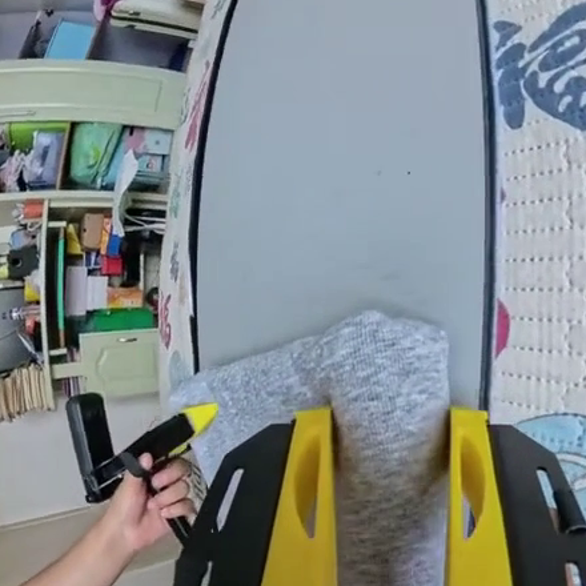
Prompt: How far away does pixel [474, 208] sit from the point where this was shot? In millimetres, please.
Response: 169 millimeters

Prompt: Of pixel [352, 175] and pixel [176, 350], is the latter farther from the camera? Return a boolean.
Response: true

Prompt: What's the range from the camera to pixel [121, 332]? In millimetres, please.
Response: 2408 millimeters

Prompt: depth of pixel [572, 265]
In millimetres, please.
Response: 132 millimeters

Prompt: Which of these is closer to the viewer: pixel [502, 285] or pixel [482, 569]?
Response: pixel [482, 569]

Prompt: how far pixel [176, 350] from pixel [352, 175]
In millimetres, please.
Response: 558 millimeters

Prompt: In three-dimensional space, how far apart are pixel [121, 332] and pixel [474, 208]? In millimetres, please.
Response: 2554 millimeters

